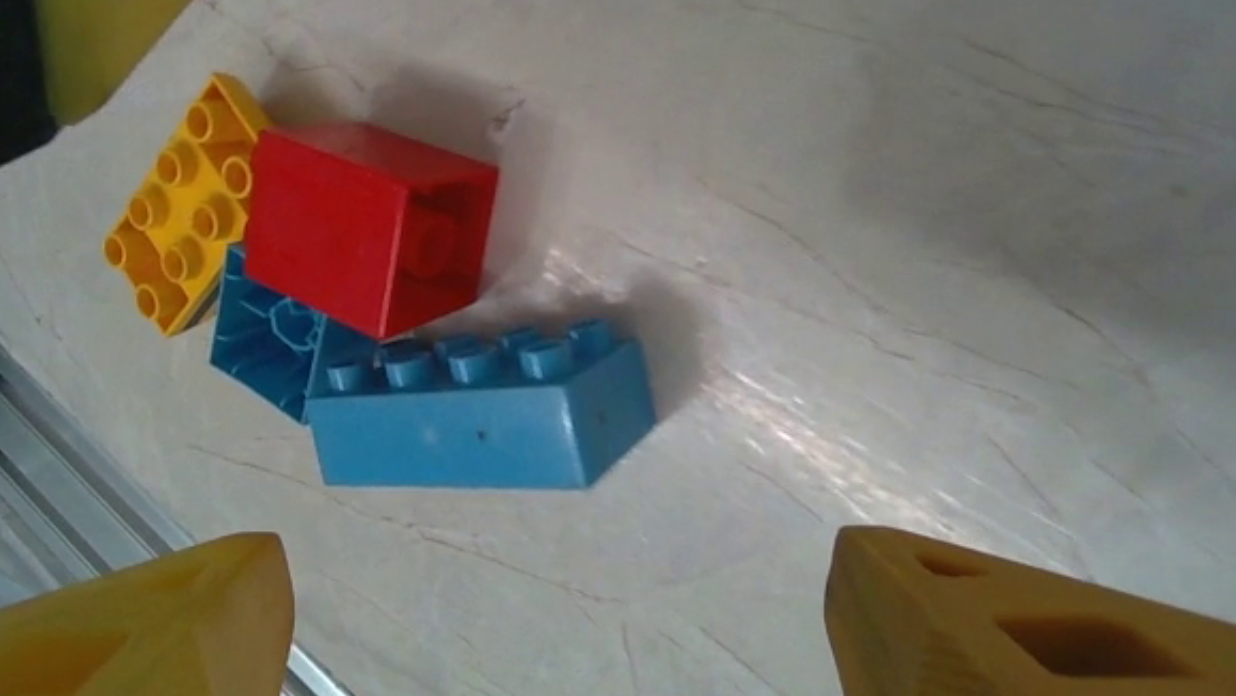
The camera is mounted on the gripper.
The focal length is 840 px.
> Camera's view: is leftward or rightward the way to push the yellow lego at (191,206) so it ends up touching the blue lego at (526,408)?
Rightward.
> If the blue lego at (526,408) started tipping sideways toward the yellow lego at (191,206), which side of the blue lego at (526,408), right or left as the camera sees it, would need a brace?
Left.
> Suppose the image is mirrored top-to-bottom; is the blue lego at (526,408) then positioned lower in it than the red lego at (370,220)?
No.
